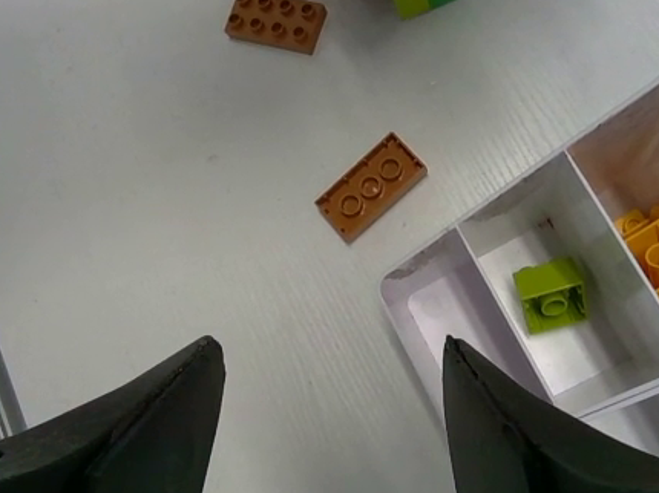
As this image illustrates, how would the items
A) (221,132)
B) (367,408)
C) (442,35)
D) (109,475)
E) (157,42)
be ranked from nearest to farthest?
1. (109,475)
2. (367,408)
3. (442,35)
4. (221,132)
5. (157,42)

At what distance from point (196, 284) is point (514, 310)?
201 millimetres

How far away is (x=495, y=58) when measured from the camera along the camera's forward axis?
1.196 feet

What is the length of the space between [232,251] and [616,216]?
232mm

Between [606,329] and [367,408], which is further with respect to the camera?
[367,408]

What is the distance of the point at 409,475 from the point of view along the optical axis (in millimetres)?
334

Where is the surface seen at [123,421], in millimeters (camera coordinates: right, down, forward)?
(-31, 27, 91)

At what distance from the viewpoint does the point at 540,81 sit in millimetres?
354

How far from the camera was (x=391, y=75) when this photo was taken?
382 millimetres

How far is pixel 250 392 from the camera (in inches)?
14.62

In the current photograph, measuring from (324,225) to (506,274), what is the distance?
115 mm

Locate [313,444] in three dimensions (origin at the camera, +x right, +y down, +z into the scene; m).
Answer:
(-0.010, 0.119, 0.353)

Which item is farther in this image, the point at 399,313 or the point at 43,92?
the point at 43,92

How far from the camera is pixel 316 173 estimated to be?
1.264ft

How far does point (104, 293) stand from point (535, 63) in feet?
1.034

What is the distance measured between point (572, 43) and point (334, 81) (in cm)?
14.5

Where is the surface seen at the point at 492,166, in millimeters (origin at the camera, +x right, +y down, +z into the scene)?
(96, -47, 353)

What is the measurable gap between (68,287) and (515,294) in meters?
0.302

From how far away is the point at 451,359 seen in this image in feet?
0.443

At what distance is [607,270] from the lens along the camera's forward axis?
25.6 centimetres

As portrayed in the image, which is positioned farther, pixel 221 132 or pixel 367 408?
pixel 221 132

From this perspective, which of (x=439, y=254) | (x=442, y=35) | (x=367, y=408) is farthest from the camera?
(x=442, y=35)

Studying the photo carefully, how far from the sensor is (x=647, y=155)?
268 millimetres
